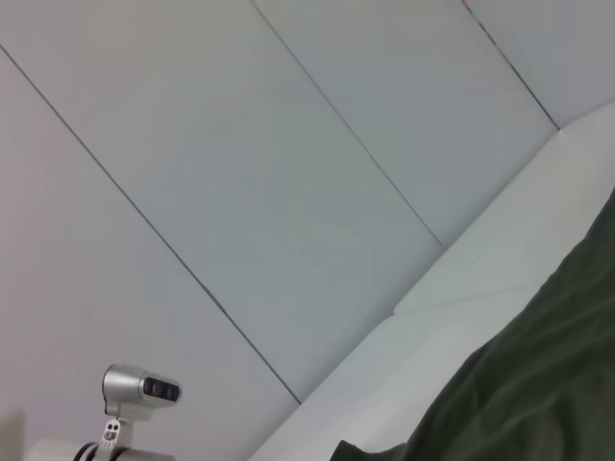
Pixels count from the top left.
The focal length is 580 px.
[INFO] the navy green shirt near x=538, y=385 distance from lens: 0.470 metres
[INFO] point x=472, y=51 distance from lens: 1.196 metres
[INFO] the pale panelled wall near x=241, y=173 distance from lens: 0.970 metres
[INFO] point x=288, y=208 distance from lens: 0.988 metres
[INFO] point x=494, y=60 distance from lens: 1.211 metres
